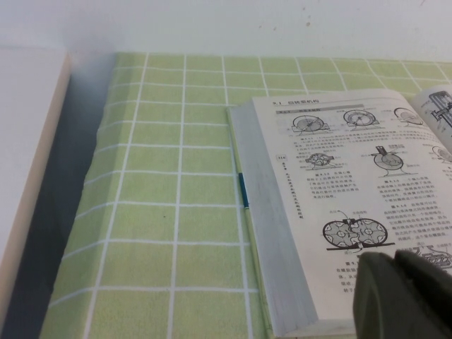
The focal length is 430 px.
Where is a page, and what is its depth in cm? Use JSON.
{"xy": [432, 104], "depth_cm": 45.5}
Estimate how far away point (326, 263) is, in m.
0.284
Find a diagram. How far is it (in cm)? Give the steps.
Pixel: (360, 119)
Endpoints: (345, 120), (375, 118)
Apparent size = √((375 - 345)² + (120 - 118)²) = 30 px
Real size ≈ 2.9 cm
Distance from the camera = focal length · real size / apparent size = 430 · 2.9 / 30 = 41.6 cm
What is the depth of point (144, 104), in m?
0.474
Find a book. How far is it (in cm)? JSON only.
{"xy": [346, 171], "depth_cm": 36.1}
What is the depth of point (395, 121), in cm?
41.7
